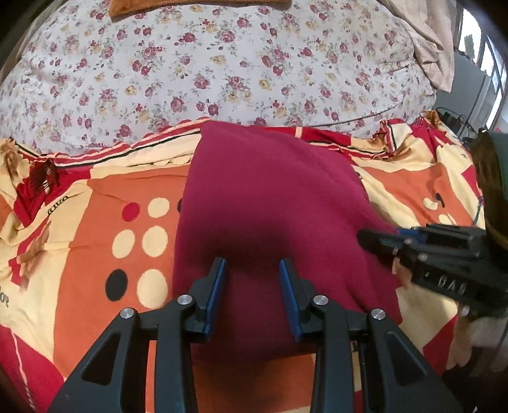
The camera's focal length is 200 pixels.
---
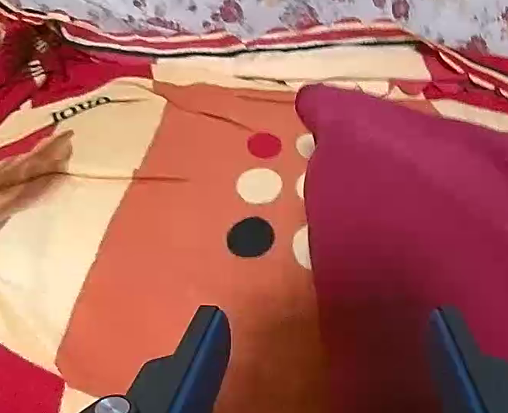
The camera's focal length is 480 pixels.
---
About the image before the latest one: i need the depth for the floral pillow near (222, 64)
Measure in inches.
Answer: Approx. 11.1 inches.
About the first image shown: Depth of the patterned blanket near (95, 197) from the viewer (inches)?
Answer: Approx. 8.7 inches.
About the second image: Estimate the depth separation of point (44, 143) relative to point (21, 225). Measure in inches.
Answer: Approx. 3.1 inches.
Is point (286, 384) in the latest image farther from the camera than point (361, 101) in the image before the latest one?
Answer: No.
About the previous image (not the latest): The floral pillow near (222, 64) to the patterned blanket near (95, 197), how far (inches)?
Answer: Approx. 12.4 inches.
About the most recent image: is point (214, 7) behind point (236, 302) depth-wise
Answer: Yes.
